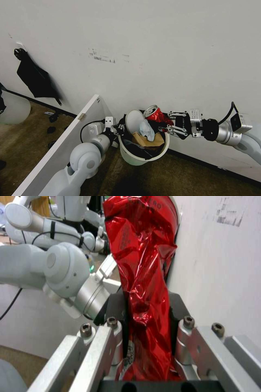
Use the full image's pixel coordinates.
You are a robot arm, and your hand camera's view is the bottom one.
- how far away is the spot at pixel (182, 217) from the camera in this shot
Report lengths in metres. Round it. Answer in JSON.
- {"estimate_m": 0.76}
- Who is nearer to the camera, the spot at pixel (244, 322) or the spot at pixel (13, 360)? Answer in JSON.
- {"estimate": "spot at pixel (244, 322)"}
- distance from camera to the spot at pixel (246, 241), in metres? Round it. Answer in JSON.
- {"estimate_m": 0.24}
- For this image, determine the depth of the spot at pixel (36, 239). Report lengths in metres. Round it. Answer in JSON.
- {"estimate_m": 0.69}
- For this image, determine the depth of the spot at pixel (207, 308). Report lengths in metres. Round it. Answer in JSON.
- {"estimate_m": 0.34}
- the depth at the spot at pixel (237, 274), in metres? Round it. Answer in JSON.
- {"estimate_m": 0.25}
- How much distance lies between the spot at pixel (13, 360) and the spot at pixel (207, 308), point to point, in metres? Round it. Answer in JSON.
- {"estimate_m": 0.89}
